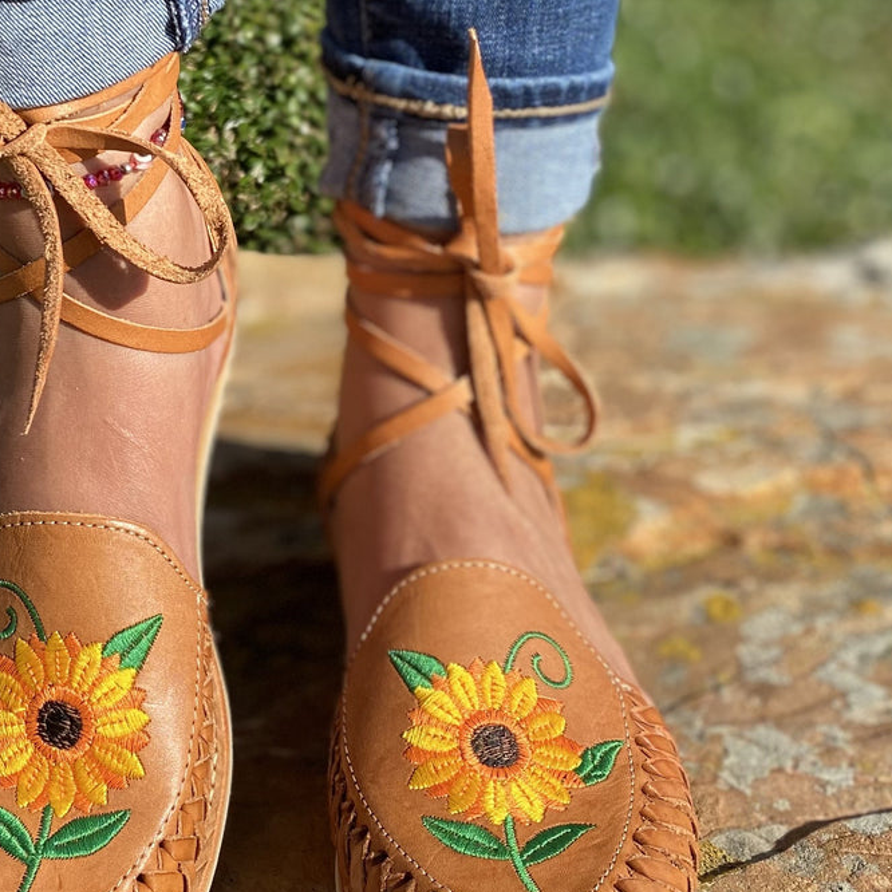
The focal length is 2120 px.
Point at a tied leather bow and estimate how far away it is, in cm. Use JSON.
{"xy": [482, 310], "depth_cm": 64.4}
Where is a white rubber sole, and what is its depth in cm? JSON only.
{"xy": [210, 877], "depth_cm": 56.9}
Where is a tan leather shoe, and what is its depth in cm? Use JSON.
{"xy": [493, 715], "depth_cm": 57.7}
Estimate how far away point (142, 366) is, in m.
0.613
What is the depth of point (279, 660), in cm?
71.9
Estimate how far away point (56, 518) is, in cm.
58.9
